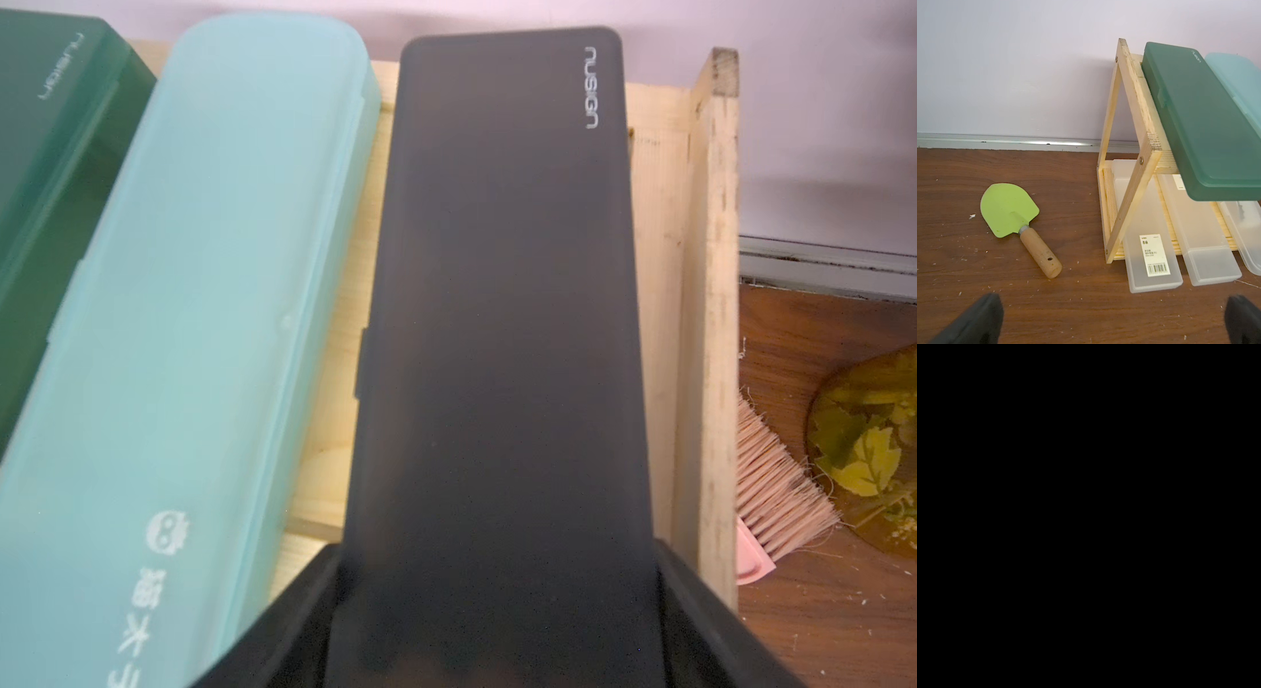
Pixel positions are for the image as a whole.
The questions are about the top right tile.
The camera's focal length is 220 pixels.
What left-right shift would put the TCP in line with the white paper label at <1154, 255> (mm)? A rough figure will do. right 55
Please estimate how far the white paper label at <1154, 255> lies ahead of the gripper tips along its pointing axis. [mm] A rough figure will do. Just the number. 163
